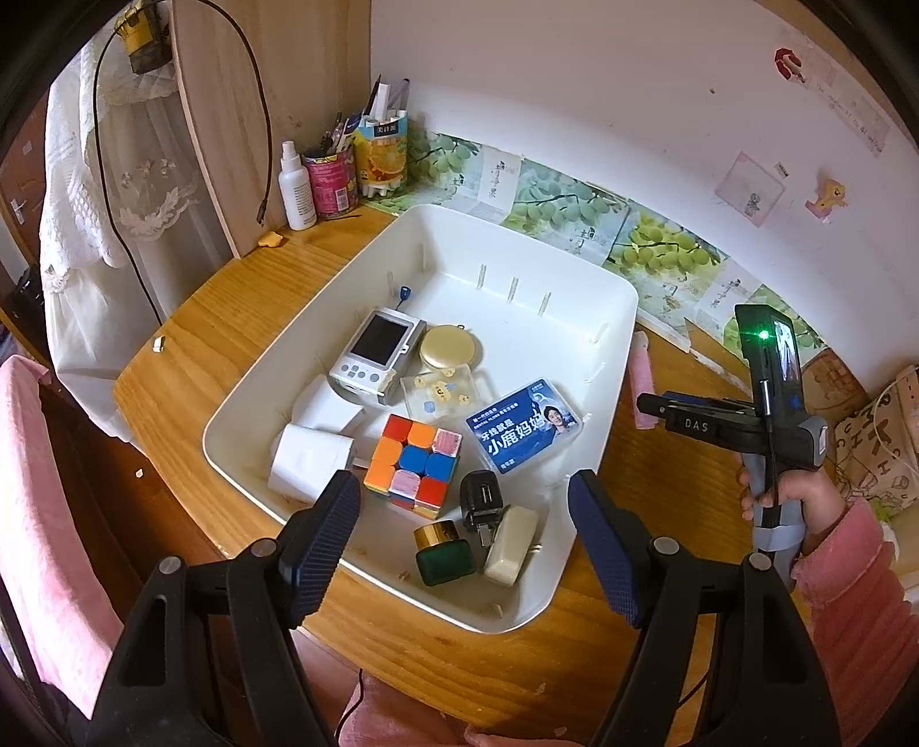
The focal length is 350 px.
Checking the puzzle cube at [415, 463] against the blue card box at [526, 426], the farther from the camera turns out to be the blue card box.
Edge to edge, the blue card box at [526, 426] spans 5.4 cm.
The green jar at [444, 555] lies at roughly 21.7 cm from the camera.
